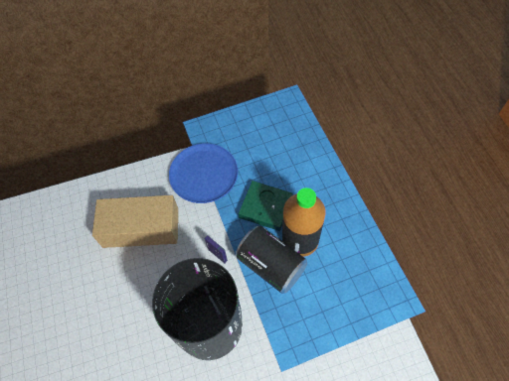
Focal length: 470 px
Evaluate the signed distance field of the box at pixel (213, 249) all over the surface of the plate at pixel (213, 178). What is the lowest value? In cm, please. 9
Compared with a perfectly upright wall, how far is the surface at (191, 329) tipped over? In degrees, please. 90
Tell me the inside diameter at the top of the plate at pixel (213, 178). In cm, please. 14
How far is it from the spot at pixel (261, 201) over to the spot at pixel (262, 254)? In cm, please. 14
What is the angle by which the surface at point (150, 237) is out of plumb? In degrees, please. 1
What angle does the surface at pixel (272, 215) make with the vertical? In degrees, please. 90
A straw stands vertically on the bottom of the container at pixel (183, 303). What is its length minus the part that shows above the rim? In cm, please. 18
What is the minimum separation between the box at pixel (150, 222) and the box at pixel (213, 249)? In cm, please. 6
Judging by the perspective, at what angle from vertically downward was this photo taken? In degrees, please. 28
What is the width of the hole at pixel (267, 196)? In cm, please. 3
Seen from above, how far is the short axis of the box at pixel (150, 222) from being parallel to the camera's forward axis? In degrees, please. 3
